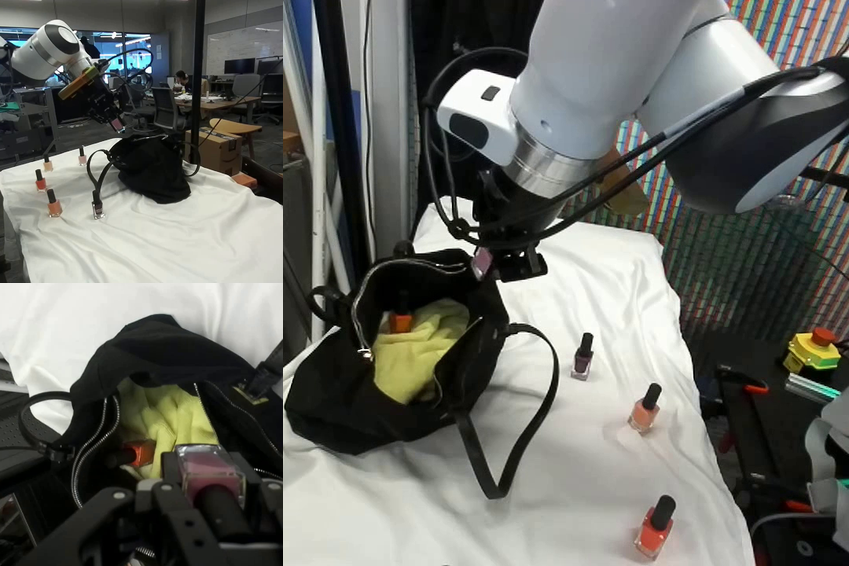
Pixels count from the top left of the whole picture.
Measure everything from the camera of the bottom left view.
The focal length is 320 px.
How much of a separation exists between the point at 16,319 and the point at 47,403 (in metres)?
0.14

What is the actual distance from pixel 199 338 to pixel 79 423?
13.2cm

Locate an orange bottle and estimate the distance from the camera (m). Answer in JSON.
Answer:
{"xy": [143, 453], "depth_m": 0.359}

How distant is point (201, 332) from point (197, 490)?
0.26m

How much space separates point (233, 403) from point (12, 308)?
382mm

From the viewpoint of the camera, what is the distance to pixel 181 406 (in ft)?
1.18

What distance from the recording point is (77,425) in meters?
0.28

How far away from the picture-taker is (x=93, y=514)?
107 mm

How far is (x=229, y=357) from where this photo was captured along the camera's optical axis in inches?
10.54

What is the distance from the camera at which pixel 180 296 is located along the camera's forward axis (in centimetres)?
36.6

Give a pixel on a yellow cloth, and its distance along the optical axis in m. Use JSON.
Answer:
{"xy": [164, 417], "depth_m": 0.363}

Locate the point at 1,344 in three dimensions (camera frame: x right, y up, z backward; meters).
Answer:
(-0.224, 0.126, -0.517)

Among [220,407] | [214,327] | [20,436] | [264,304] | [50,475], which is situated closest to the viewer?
[220,407]

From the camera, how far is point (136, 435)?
374 mm

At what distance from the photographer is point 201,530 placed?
93 mm

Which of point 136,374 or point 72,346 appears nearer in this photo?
point 136,374

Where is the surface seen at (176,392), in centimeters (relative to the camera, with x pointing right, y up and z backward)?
(3.9, 3.5, -36.0)

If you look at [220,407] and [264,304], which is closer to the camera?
[220,407]

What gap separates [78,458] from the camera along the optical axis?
0.966 ft
